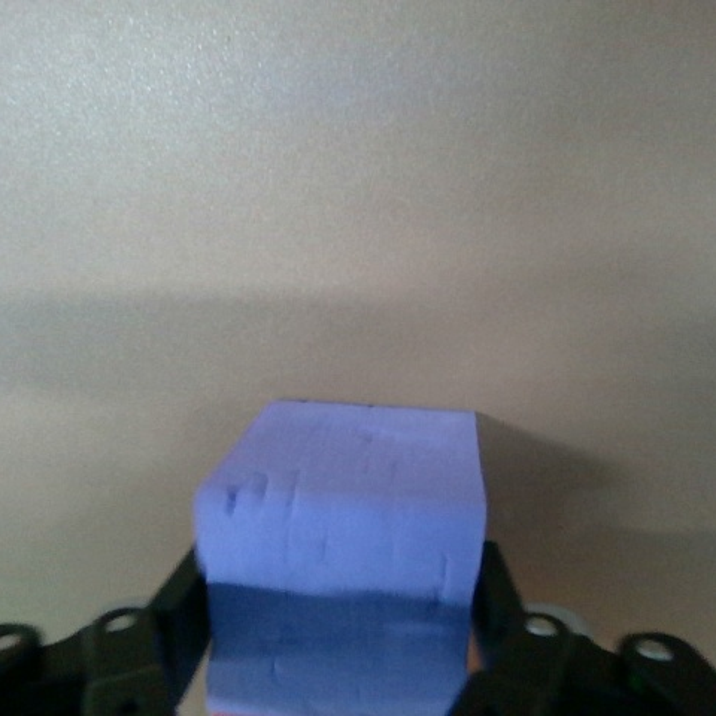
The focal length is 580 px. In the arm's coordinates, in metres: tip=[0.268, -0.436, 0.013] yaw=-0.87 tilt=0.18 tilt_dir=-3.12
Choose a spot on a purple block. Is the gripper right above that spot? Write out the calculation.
Purple block: pixel (340, 515)
Spot straight below the gripper: (347, 582)
Gap right in the picture ≈ 0.007 m
Gap up in the picture ≈ 0.040 m
Picture right, in the arm's axes = (cos(yaw), sin(yaw)) = (cos(-0.87), sin(-0.87)) = (0.645, -0.764)
Picture up, in the arm's axes = (-sin(yaw), cos(yaw)) = (0.764, 0.645)
Move = gap right × picture right + gap up × picture up = 0.007 × (0.645, -0.764) + 0.040 × (0.764, 0.645) = (0.035, 0.020) m
Target = tip + move = (0.268, -0.436) + (0.035, 0.020) = (0.303, -0.416) m
Length of the move = √(0.035² + 0.020²) = 0.040 m
Lined up (within 0.02 m)? 0.040 ≥ 0.02, so no
